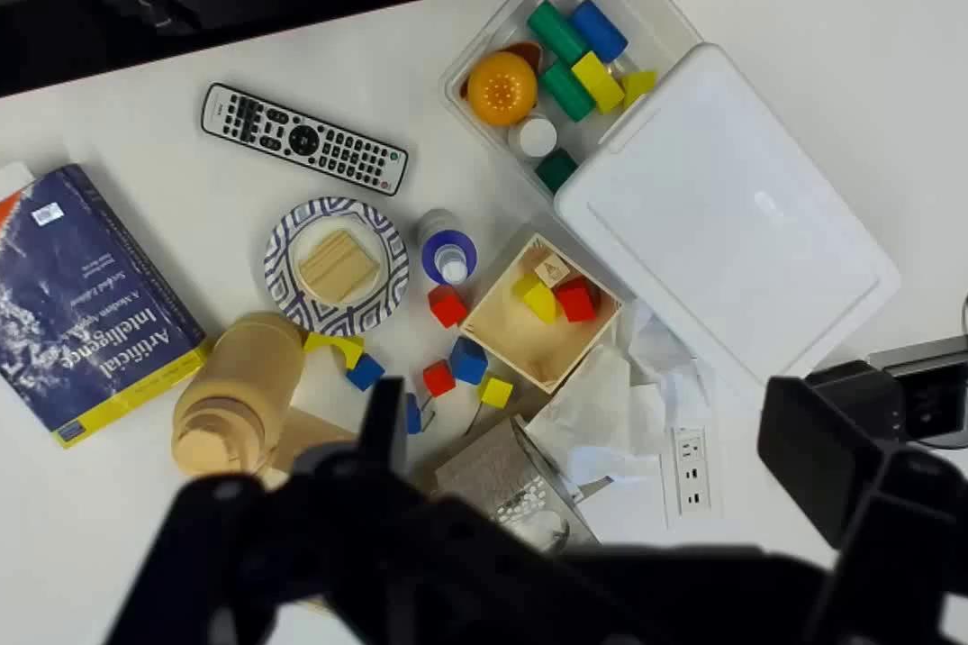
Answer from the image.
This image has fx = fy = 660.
the lid at x=710, y=214 breadth: 199 mm
the lid at x=710, y=214 distance from lens: 620 mm
